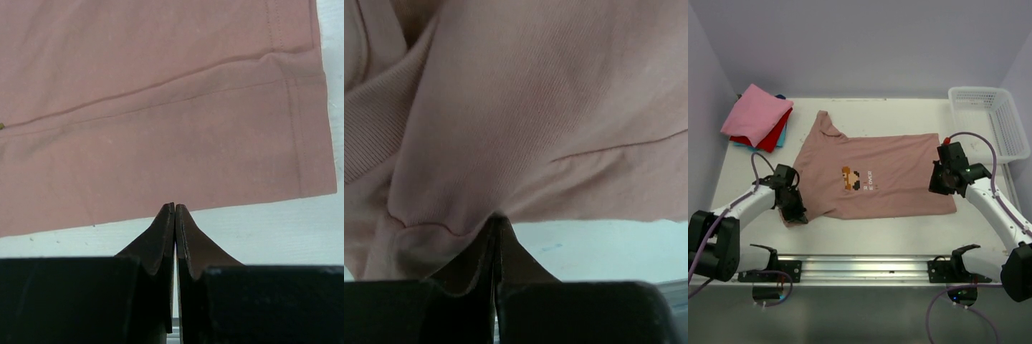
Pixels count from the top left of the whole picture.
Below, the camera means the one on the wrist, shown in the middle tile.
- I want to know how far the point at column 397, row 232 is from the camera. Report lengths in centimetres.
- Roughly 11.0 centimetres
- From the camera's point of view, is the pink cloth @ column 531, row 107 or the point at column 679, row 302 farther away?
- The point at column 679, row 302
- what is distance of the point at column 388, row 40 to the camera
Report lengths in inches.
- Roughly 3.0 inches
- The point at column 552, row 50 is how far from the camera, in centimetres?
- Roughly 9.0 centimetres
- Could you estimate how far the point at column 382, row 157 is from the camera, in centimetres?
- Roughly 9.4 centimetres
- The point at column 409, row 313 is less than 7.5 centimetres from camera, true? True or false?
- True
